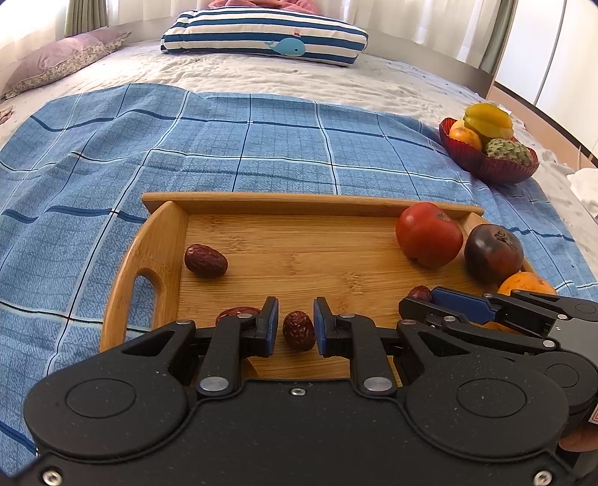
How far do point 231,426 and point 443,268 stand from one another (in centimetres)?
23.8

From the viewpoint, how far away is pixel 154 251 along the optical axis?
0.570 feet

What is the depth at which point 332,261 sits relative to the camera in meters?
0.218

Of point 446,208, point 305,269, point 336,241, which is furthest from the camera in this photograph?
point 446,208

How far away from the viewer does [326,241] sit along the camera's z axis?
9.13 inches

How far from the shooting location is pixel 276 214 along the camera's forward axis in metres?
0.242

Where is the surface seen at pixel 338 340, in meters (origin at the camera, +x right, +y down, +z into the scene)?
(0.014, 0.038, 0.095)

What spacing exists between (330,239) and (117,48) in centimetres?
143.9

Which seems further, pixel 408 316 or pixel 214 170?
pixel 214 170

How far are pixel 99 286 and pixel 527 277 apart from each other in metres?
0.338

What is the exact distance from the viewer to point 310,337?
0.157 metres

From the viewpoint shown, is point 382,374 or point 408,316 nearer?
point 382,374

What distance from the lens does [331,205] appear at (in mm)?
247

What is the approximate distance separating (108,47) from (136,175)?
122.8 cm

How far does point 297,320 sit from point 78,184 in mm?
265

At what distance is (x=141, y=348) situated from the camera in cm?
7.4

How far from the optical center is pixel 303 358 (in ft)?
0.531

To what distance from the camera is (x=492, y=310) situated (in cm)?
14.8

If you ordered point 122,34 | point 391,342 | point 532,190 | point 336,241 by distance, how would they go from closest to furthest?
point 391,342 < point 336,241 < point 532,190 < point 122,34

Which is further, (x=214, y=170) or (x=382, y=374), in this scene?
(x=214, y=170)

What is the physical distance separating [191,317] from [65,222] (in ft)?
0.532

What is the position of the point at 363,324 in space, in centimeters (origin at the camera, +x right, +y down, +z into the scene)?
(2.3, 3.2, 9.6)

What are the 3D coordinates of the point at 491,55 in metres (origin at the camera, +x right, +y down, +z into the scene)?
(1.134, -1.062, 1.082)
